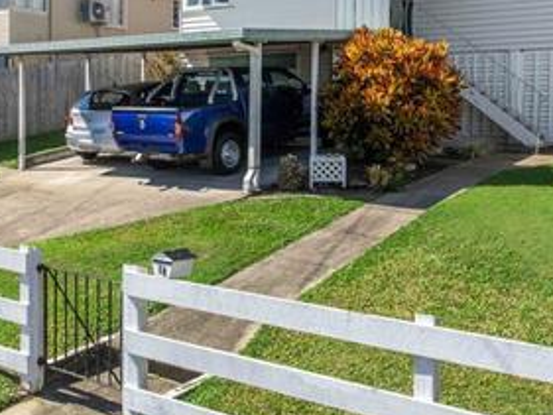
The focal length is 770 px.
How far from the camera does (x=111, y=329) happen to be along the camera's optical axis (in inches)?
251

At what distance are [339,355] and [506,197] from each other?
5437 millimetres

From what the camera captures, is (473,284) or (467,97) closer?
(473,284)

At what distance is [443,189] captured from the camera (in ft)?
37.6

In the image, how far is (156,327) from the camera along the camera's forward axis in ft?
21.8

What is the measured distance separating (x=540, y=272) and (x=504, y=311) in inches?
43.1

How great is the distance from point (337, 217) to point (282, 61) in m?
8.98

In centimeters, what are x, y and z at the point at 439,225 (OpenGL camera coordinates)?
(196, -21, -918)

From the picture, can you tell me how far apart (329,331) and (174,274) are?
244 cm

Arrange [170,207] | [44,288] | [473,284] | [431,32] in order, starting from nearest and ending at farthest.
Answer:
[44,288]
[473,284]
[170,207]
[431,32]

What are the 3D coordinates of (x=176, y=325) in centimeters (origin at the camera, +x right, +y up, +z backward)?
(-85, -100, -667)

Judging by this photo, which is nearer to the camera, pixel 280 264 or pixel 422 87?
pixel 280 264

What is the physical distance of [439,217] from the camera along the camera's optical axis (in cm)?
954

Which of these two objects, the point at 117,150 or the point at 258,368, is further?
the point at 117,150

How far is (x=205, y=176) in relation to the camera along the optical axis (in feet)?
44.9

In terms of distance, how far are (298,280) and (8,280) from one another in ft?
9.70

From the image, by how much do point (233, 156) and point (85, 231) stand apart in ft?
12.9

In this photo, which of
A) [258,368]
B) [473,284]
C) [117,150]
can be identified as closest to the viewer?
[258,368]

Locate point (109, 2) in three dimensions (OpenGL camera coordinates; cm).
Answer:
(-584, 718, -2697)

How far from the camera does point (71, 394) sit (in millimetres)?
5553

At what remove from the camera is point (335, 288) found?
291 inches

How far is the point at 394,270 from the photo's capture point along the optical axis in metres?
7.76

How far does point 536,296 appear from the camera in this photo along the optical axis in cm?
678
